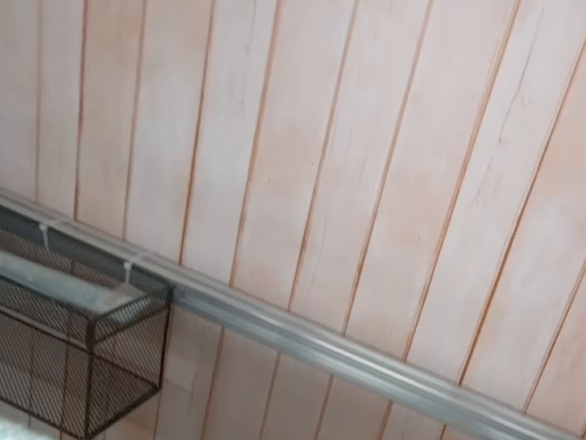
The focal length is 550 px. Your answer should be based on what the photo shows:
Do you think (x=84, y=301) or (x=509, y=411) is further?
(x=84, y=301)

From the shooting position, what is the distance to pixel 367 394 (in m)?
0.60

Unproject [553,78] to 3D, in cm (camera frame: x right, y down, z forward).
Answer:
(23.1, -11.8, 46.7)

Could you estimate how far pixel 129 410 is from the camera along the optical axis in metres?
0.62

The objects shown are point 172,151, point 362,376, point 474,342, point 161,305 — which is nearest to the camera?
point 474,342

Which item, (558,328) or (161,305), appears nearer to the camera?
(558,328)

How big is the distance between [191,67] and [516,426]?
0.48 m

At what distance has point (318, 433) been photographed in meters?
0.64

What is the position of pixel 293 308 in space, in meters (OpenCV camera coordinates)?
(0.003, 0.096, 0.630)

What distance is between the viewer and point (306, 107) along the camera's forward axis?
58.2 cm

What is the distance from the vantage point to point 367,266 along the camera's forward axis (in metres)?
0.58

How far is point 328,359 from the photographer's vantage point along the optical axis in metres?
0.59

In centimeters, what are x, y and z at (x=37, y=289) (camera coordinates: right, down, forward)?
(-23.6, 6.9, 59.8)

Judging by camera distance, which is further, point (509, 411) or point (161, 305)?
point (161, 305)

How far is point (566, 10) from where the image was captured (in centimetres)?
45.6

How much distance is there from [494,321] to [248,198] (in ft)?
0.96

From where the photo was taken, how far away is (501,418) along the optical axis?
0.51m

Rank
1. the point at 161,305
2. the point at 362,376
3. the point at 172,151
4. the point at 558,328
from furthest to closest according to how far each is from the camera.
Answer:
the point at 172,151
the point at 161,305
the point at 362,376
the point at 558,328

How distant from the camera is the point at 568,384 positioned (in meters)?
0.50

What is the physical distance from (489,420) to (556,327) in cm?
11.5

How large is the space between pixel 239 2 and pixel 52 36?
222mm

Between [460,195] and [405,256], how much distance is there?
0.271 ft

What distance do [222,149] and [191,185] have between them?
2.23 inches
